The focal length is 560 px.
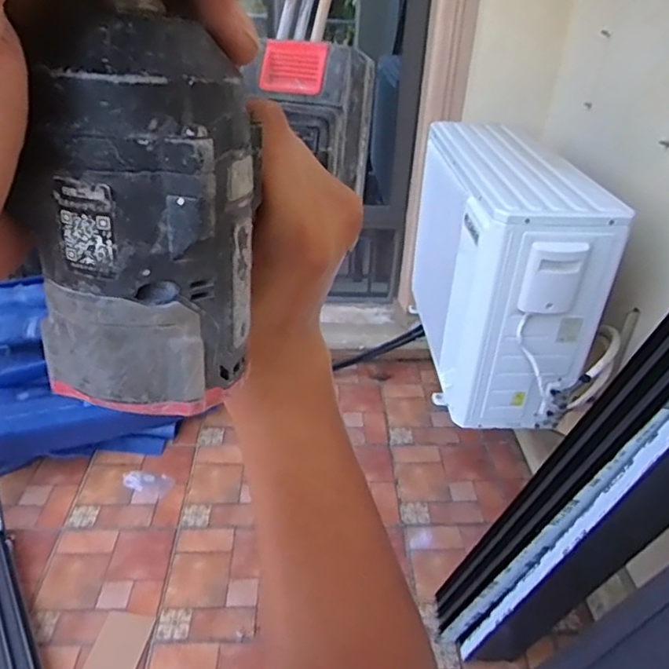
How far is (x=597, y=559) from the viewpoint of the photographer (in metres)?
1.196

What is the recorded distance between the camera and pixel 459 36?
6.314 ft

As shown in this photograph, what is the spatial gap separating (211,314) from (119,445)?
2105 mm

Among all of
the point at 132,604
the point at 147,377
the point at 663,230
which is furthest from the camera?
the point at 132,604

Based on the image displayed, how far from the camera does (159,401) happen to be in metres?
0.167

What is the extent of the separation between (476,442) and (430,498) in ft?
0.969

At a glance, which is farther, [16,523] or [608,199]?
[16,523]

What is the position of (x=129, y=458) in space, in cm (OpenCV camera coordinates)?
(-74.2, 45.1, 204.0)

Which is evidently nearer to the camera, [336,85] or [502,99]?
[336,85]

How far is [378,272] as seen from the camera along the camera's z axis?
263.3 cm

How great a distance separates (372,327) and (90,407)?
3.826 ft

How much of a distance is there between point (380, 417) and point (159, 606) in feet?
3.361

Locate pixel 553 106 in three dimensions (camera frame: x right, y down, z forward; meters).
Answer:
(0.724, -0.756, 1.863)

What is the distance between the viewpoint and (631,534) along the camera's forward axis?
1.116m

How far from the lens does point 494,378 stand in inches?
56.17

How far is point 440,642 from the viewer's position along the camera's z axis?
1.479 m

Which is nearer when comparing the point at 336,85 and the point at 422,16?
the point at 336,85

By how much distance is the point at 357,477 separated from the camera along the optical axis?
296mm

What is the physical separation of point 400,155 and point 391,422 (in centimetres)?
109.5

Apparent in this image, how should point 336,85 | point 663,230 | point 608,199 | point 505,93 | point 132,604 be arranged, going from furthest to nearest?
point 505,93 > point 132,604 > point 663,230 > point 608,199 > point 336,85

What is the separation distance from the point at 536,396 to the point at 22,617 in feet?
4.994

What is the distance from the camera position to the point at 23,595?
5.193 feet

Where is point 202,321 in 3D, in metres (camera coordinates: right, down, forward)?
(-0.038, -0.004, 0.164)
